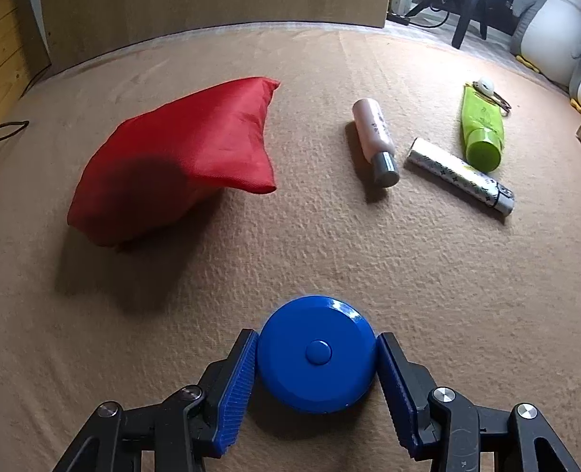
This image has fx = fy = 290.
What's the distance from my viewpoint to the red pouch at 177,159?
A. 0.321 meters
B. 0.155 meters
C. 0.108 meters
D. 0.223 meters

C

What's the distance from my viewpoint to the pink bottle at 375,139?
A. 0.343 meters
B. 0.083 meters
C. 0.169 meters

C

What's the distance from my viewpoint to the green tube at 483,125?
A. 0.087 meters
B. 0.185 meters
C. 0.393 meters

B

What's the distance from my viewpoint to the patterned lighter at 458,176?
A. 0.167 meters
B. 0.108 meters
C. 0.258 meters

A

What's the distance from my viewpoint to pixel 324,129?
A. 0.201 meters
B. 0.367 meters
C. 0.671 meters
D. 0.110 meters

A

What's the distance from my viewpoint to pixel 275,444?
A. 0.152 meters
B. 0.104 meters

B

